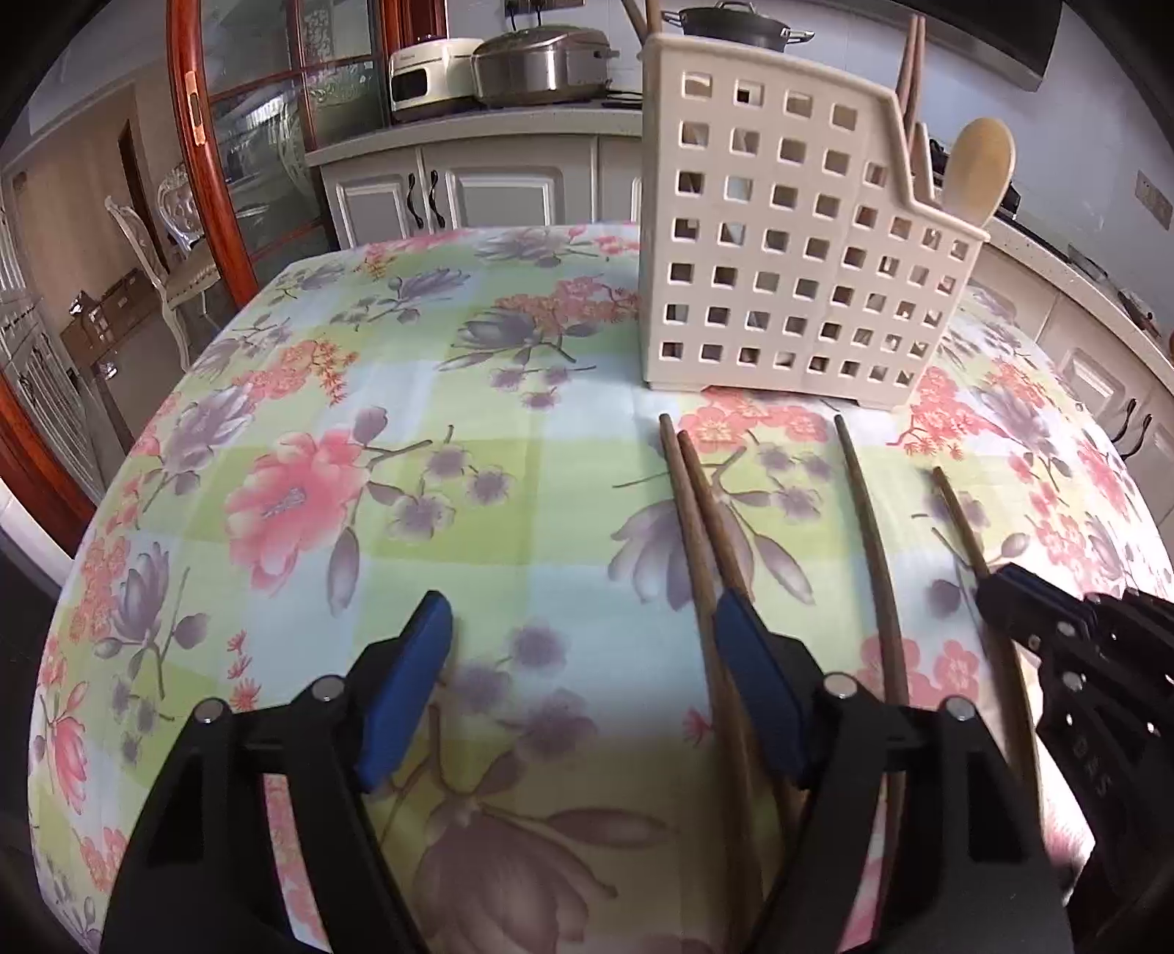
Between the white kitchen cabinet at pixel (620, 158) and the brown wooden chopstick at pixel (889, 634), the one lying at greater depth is the white kitchen cabinet.
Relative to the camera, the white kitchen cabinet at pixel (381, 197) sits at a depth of 78.7 centimeters.
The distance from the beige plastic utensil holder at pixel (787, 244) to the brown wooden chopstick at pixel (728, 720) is 16.0 centimeters.
